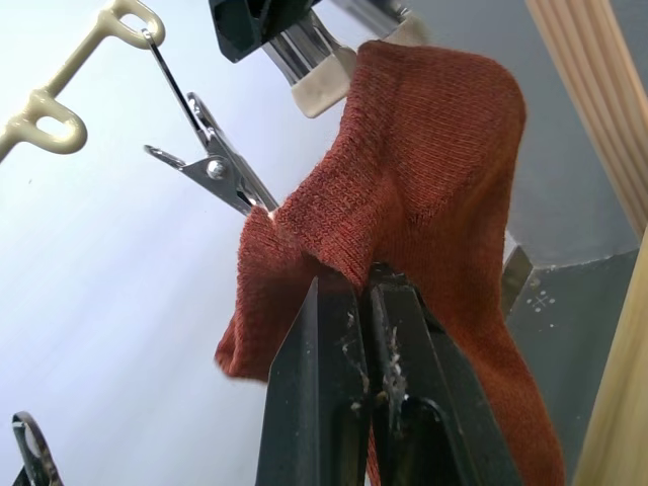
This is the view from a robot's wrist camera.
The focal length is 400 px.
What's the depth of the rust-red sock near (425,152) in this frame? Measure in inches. 4.1 inches
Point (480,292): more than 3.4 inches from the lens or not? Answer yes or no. Yes
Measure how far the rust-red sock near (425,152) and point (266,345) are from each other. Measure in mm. 63 millimetres
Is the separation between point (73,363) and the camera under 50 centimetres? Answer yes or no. No
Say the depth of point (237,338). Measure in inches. 3.7 inches
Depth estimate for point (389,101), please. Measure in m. 0.104 metres
